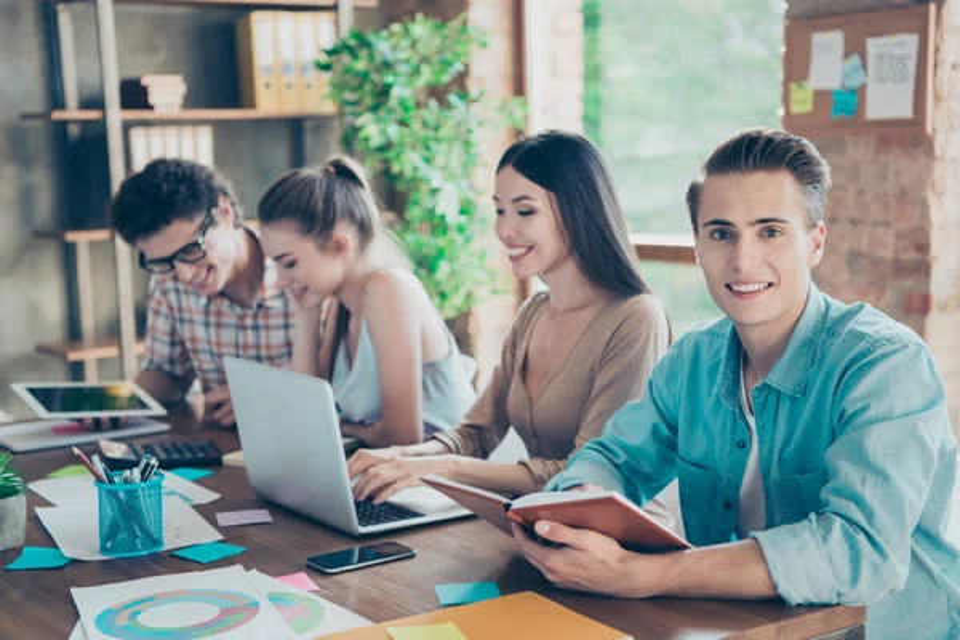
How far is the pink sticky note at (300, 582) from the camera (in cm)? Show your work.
Endpoints: (278, 576), (319, 590)
Real size ≈ 5.8 cm
Size in pixels = √((319 − 278)² + (590 − 576)²) = 43 px
Focal length ≈ 1150 px
Distance from the camera = focal length × real size / size in pixels = 1150 × 5.8 / 43 = 155.1 cm
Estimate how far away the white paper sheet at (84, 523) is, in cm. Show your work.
Endpoints: (35, 508), (223, 539)
Real size ≈ 29.8 cm
Size in pixels = √((223 − 35)² + (539 − 508)²) = 191 px
Distance from the camera = focal length × real size / size in pixels = 1150 × 29.8 / 191 = 179.4 cm
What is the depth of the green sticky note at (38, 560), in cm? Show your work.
Endpoints: (7, 564), (70, 561)
Real size ≈ 9.1 cm
Size in pixels = √((70 − 7)² + (564 − 561)²) = 63 px
Distance from the camera = focal length × real size / size in pixels = 1150 × 9.1 / 63 = 166.1 cm
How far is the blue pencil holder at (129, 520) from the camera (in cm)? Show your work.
Endpoints: (129, 482), (129, 557)
Real size ≈ 10.9 cm
Size in pixels = 557 − 482 = 75 px
Distance from the camera = focal length × real size / size in pixels = 1150 × 10.9 / 75 = 167.1 cm
